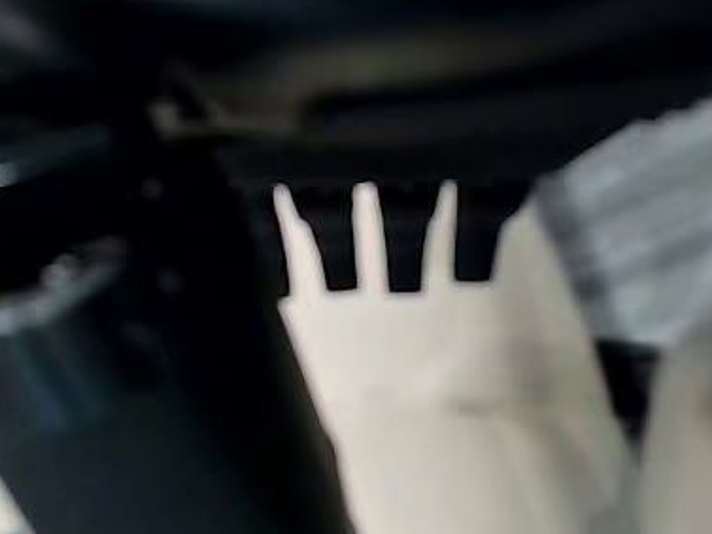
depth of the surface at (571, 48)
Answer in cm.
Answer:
Roughly 5.0 cm.
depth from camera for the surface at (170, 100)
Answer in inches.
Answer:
The surface at (170, 100) sits about 2.2 in away.
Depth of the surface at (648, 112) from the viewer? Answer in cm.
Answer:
Around 6.1 cm.
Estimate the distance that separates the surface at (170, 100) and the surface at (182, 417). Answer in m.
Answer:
It comes to 0.033 m.
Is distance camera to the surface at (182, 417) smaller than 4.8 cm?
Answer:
No.
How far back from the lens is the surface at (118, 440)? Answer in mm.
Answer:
Its depth is about 61 mm.
